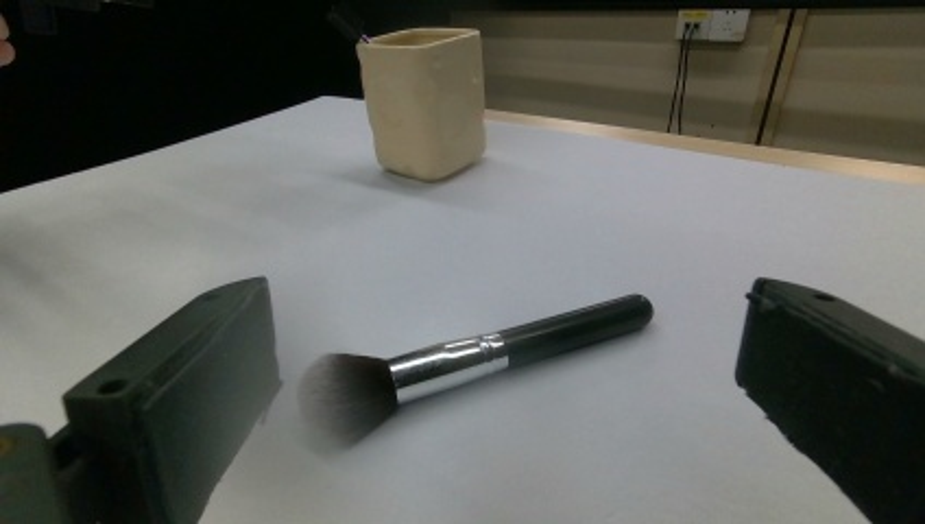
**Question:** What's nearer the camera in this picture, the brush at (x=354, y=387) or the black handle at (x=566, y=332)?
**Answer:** The brush.

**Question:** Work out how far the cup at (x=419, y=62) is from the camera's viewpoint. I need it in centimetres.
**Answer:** 34.3cm.

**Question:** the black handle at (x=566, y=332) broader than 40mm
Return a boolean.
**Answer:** False

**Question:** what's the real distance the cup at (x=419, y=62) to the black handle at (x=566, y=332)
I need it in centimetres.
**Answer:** 23.3cm.

